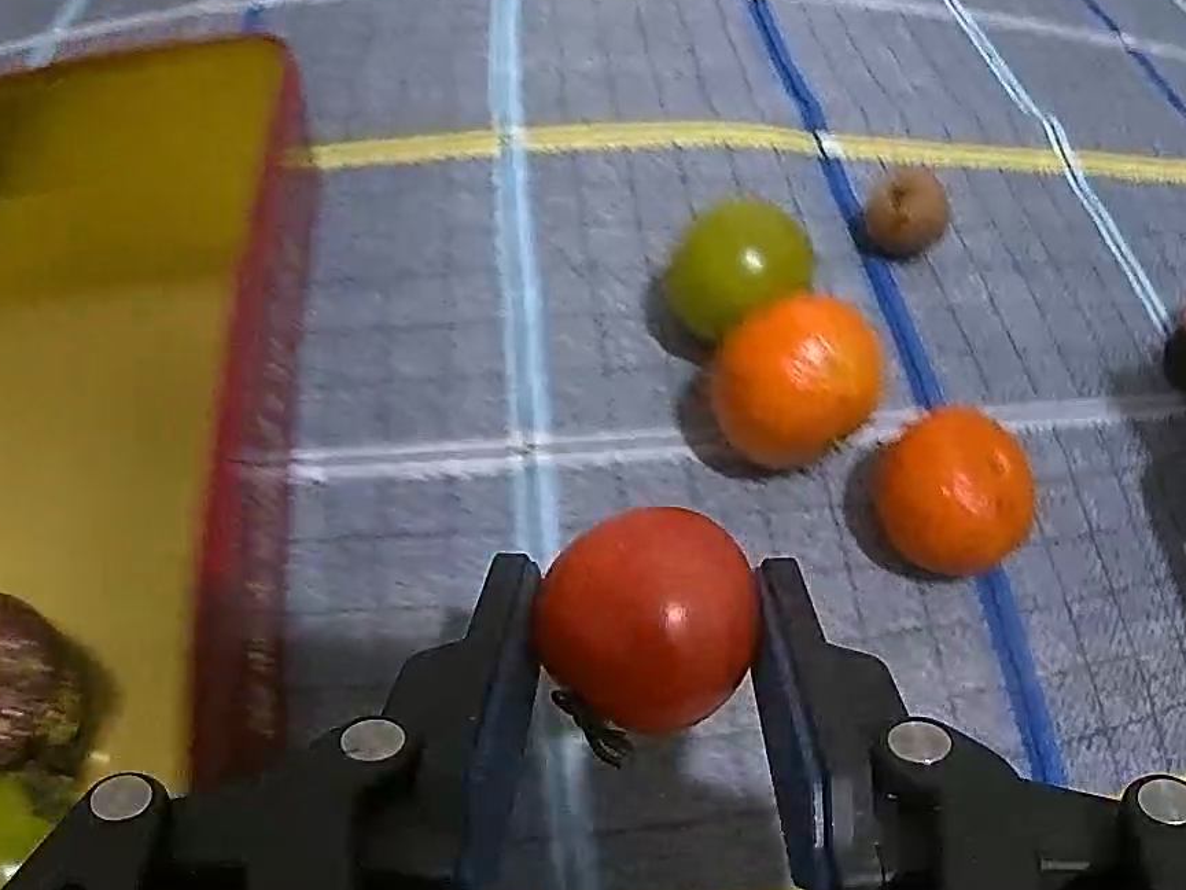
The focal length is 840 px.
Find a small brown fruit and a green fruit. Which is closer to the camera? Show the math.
Small brown fruit: pixel (908, 214), depth ≈ 23.0 cm
Green fruit: pixel (747, 252), depth ≈ 19.4 cm
Depths: 19.4 < 23.0
Closer to the camera: green fruit
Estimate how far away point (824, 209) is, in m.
0.254
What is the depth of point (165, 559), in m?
0.167
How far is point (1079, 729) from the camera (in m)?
0.162
